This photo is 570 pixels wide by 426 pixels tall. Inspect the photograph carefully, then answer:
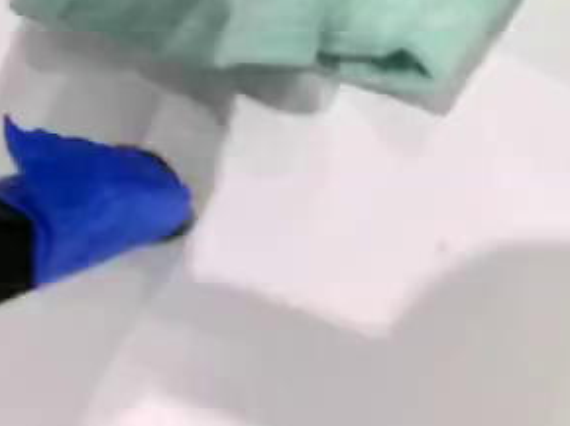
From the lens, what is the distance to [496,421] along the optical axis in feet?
0.36

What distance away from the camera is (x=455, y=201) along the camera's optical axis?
0.385ft

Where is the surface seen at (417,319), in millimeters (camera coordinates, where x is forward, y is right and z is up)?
(118, 18, -16)

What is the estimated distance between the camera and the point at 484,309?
0.369ft

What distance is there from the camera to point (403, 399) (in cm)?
11.7

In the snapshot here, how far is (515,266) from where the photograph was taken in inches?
4.38

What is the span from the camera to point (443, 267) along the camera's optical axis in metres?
0.12

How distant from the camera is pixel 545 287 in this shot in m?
0.11

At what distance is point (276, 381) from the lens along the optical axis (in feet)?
0.42

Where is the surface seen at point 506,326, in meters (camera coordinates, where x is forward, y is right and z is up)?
(0.111, 0.028, -0.016)

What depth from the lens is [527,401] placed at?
0.11m
